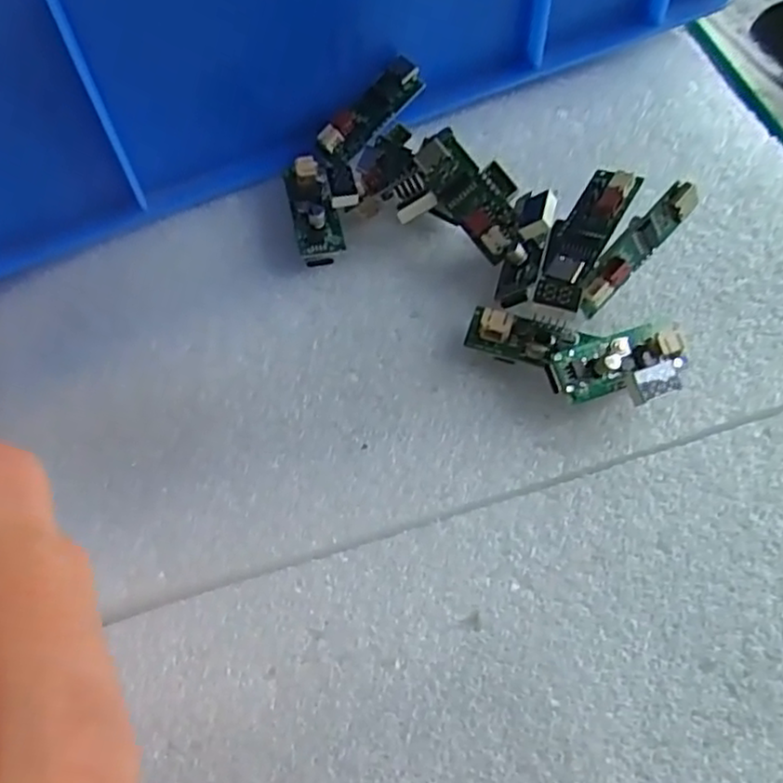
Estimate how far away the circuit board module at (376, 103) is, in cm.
21.9
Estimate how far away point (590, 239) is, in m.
0.18
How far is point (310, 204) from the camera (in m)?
0.21
